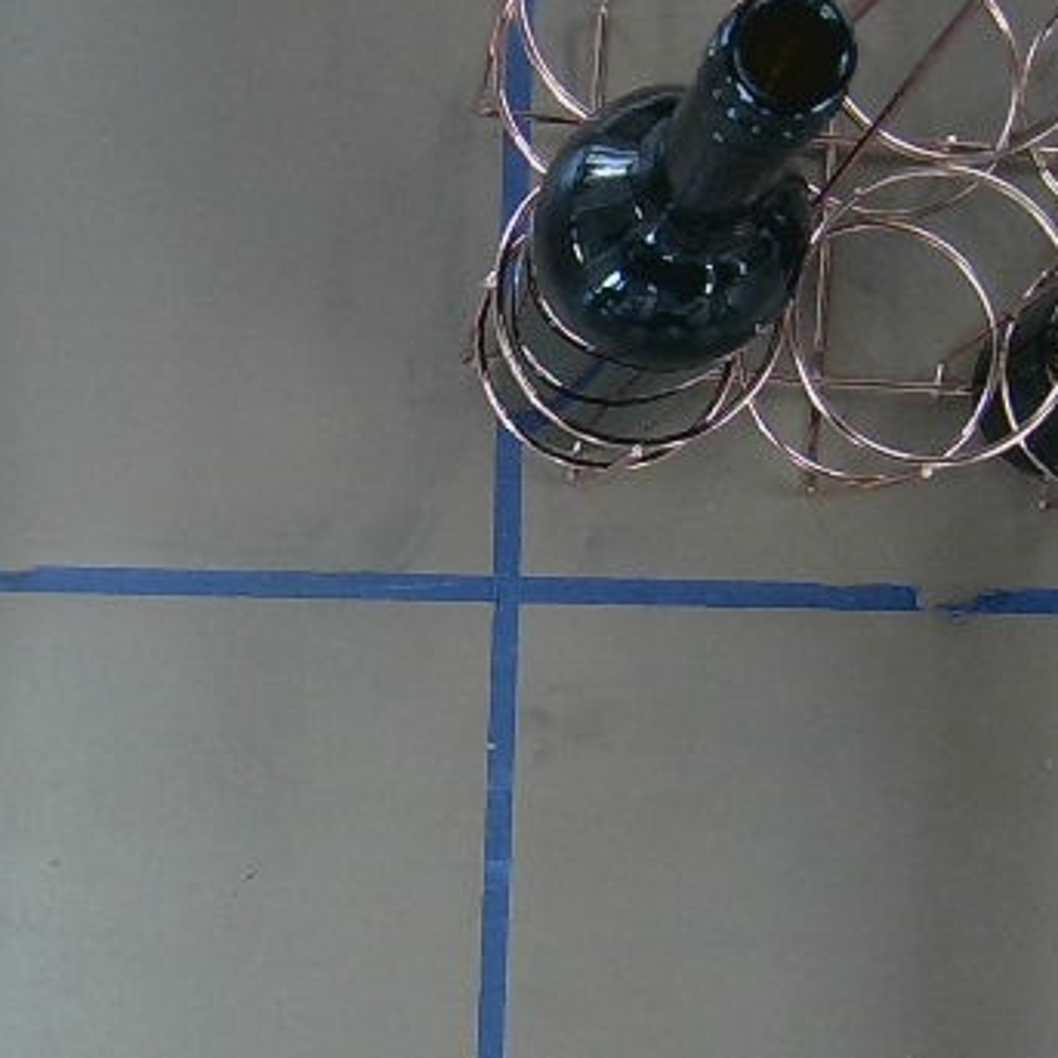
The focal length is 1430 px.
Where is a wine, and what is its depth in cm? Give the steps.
Position in the image: (670, 223)
Opposite edges: (550, 169), (803, 259)
Apparent span = √((803 − 550)² + (259 − 169)²) = 269 px
True span ≈ 6.8 cm
Distance from the camera = focal length × true span ÷ apparent span = 1430 × 6.8 ÷ 269 = 36.1 cm
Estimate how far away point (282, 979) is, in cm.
54.0
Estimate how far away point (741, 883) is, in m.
0.54
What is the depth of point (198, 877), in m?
0.54
